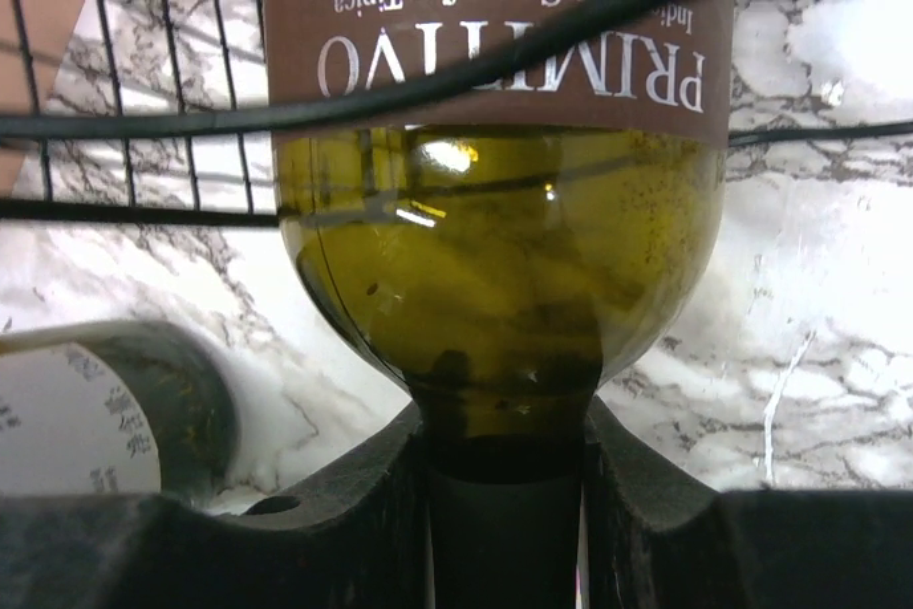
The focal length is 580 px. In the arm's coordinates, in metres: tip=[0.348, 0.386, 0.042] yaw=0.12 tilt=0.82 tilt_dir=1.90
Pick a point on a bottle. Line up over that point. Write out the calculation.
Bottle: pixel (100, 398)
Spot straight below the gripper: (515, 395)
Offset right in the picture ≈ -0.104 m
Offset up in the picture ≈ 0.000 m
Picture right, in the arm's axes = (cos(yaw), sin(yaw)) = (cos(0.12), sin(0.12)) = (0.993, 0.120)
Picture up, in the arm's axes = (-sin(yaw), cos(yaw)) = (-0.120, 0.993)
Move = offset right × picture right + offset up × picture up = -0.104 × (0.993, 0.120) + 0.000 × (-0.120, 0.993) = (-0.103, -0.012) m
Target = tip + move = (0.348, 0.386) + (-0.103, -0.012) = (0.245, 0.374) m
Distance to move = √((-0.103)² + (-0.012)²) = 0.104 m
Lined up already (within 0.02 m)? 0.104 ≥ 0.02, so no
